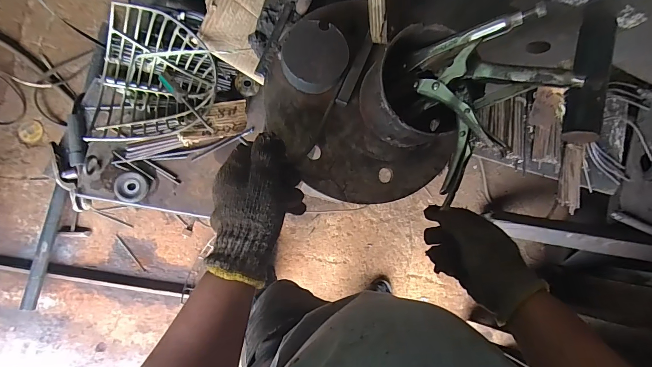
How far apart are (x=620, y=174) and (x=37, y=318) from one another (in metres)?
1.849

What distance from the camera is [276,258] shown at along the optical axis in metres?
1.205

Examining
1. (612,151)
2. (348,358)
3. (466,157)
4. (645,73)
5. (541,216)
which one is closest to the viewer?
(348,358)

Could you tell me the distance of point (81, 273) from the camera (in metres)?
1.082

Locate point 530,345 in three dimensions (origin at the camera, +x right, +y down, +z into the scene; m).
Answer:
(0.218, 0.173, 0.361)

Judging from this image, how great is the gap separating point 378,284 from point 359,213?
10.53 inches

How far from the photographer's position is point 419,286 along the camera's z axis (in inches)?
50.31

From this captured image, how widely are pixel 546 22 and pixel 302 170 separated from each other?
37.1 centimetres

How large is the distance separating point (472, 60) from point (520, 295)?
24.3 cm

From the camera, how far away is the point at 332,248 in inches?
48.79

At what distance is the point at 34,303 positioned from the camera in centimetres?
101.9

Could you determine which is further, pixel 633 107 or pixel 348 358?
pixel 633 107

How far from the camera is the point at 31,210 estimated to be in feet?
3.500

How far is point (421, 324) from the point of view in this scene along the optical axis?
297 millimetres

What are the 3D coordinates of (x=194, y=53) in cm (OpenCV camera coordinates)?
(-24.8, -24.6, 63.9)

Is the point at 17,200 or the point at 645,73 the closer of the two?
the point at 645,73

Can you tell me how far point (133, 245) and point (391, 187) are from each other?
1.025 meters

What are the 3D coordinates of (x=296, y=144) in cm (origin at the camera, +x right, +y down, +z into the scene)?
(-3.3, -4.4, 38.5)

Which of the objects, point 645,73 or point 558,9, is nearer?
point 558,9

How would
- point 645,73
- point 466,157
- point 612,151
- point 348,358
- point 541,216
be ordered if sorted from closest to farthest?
point 348,358
point 466,157
point 645,73
point 612,151
point 541,216

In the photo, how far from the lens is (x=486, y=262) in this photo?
0.371 metres

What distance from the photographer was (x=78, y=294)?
3.565 feet

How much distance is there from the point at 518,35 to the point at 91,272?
1.293 metres
